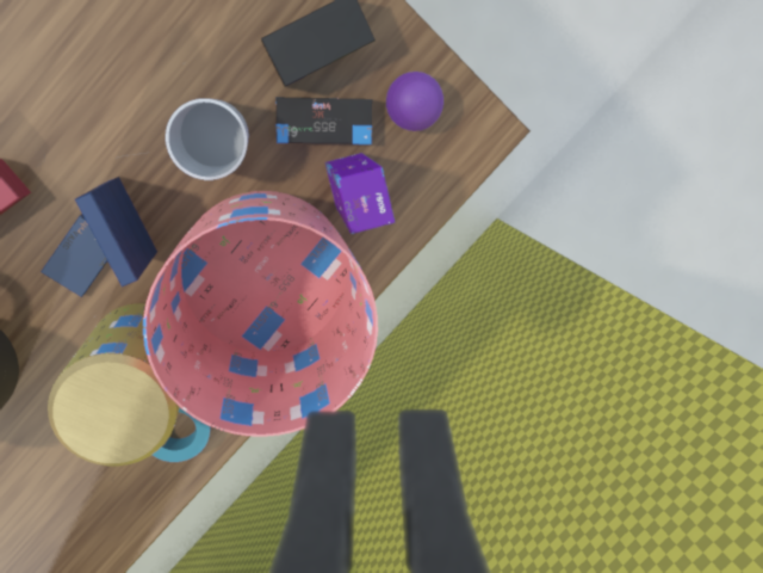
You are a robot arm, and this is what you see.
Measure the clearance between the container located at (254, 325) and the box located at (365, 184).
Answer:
0.7 centimetres
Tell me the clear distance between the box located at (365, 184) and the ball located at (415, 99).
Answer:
3.0 centimetres
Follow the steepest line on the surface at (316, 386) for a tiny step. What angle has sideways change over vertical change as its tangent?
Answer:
1°
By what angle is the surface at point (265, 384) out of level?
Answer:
88°
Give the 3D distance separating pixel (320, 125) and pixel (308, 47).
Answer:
5.6 centimetres
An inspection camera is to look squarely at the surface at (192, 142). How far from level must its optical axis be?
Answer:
90°
